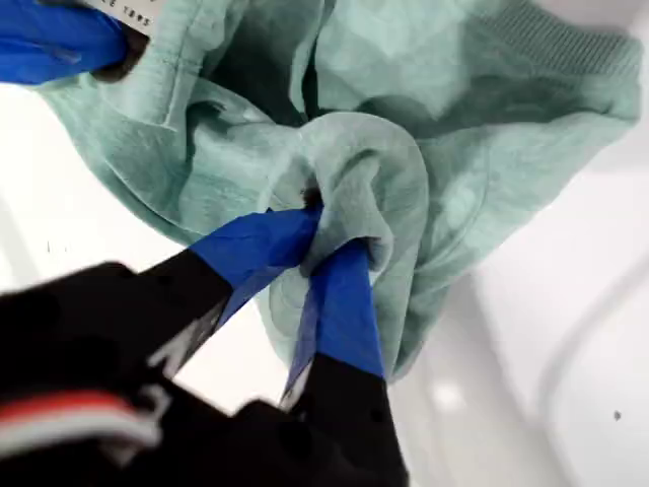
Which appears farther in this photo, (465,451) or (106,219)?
(106,219)

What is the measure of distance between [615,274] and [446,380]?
79 mm

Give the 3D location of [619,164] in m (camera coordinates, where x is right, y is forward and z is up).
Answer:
(0.103, 0.173, 0.027)

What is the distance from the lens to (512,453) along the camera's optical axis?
0.205 meters

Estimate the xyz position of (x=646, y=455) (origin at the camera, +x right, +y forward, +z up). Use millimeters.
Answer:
(117, 180, -76)

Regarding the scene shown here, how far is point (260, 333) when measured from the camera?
0.264m

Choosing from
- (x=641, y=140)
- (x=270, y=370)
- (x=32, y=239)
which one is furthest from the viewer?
(x=32, y=239)

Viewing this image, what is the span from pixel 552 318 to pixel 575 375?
2.3 centimetres

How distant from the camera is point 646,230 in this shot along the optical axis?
0.566 feet

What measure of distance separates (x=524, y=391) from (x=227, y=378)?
0.518ft

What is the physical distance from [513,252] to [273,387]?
0.470ft

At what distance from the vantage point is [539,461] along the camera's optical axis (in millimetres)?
200

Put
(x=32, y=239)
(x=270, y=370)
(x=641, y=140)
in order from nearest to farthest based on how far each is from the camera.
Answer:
(x=641, y=140), (x=270, y=370), (x=32, y=239)

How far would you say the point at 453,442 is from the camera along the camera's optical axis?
0.218 meters

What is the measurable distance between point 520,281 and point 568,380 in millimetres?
41

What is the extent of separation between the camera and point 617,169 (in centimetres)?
17.4

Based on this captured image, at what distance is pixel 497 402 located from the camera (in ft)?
0.673

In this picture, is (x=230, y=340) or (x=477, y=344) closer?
(x=477, y=344)

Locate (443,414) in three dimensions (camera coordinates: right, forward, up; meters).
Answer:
(0.054, 0.219, -0.075)

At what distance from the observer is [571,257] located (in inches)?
7.28

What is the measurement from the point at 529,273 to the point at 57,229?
0.301 meters

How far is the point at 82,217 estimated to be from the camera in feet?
1.068
